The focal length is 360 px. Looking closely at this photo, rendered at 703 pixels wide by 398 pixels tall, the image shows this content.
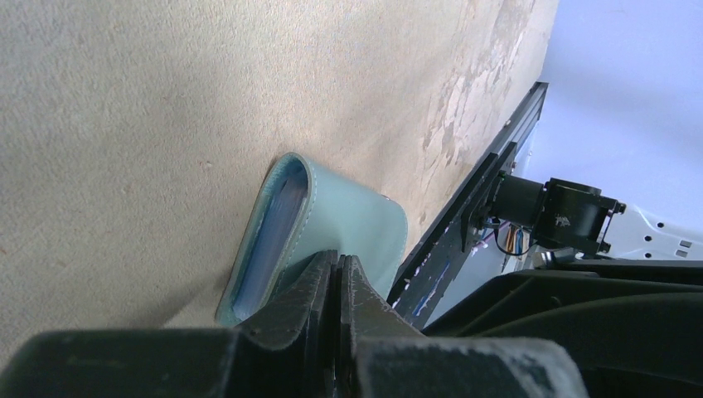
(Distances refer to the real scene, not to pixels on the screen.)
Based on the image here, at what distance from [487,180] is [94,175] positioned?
1.432ft

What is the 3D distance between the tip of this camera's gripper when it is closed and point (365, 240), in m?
0.03

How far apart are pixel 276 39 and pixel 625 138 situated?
722mm

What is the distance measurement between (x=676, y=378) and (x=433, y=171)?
0.23 metres

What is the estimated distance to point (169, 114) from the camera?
0.10 m

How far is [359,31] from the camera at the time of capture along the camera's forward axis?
0.16 metres

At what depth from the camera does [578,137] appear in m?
0.68

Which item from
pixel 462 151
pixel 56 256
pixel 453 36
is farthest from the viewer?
pixel 462 151

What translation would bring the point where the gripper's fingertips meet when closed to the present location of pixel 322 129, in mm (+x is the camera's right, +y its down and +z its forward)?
(-8, -57, 16)

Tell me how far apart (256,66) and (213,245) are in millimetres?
66

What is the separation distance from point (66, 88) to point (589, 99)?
751 millimetres

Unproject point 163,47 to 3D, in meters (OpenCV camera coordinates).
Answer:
(-0.052, -0.042, 0.096)

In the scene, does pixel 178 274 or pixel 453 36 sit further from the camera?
pixel 453 36

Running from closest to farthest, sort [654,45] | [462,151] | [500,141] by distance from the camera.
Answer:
[462,151] → [500,141] → [654,45]

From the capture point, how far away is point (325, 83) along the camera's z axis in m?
0.16

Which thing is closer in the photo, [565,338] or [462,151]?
[565,338]

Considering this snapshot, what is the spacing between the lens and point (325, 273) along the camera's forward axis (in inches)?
4.47

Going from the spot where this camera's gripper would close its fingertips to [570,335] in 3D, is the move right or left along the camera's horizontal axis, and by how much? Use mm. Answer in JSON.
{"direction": "right", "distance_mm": 76}

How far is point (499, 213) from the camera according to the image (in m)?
0.49

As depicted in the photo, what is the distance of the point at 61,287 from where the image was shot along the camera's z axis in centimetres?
9.4

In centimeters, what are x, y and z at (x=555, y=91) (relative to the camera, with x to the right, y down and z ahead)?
(37.1, -20.2, 65.9)

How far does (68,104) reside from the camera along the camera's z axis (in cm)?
8.3

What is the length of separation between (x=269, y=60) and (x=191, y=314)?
9.8 cm

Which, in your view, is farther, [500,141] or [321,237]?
[500,141]

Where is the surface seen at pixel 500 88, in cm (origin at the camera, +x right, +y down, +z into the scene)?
(16.7, -13.0, 41.1)

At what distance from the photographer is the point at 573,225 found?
1.395ft

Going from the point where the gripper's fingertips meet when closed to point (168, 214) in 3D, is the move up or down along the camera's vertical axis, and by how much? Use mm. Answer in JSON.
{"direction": "up", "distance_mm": 20}
